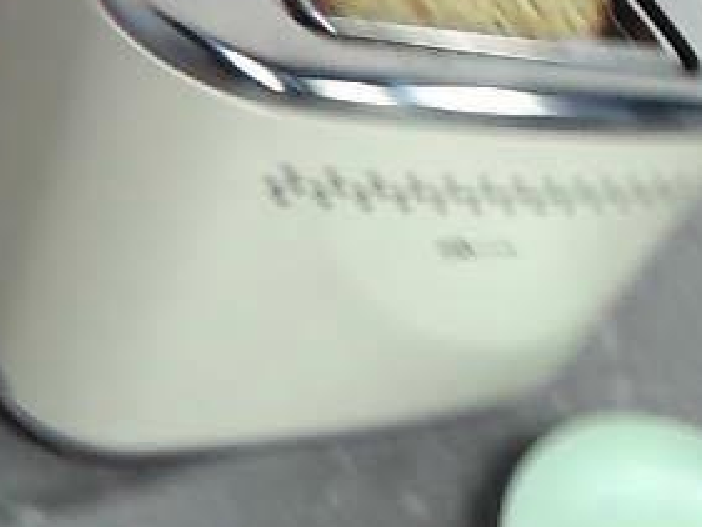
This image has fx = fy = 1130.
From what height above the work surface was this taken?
33.7 cm
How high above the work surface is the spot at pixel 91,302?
8.4 cm
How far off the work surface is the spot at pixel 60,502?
0.0 cm
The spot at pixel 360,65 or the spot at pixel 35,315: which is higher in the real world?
The spot at pixel 360,65
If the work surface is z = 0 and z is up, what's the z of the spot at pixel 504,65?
18.2 cm
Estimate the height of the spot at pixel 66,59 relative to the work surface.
15.1 cm
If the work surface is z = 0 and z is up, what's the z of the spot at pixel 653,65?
18.3 cm
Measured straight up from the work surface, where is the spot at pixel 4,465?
0.0 cm
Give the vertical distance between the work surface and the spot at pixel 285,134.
16.6 cm
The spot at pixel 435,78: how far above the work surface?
18.2 cm
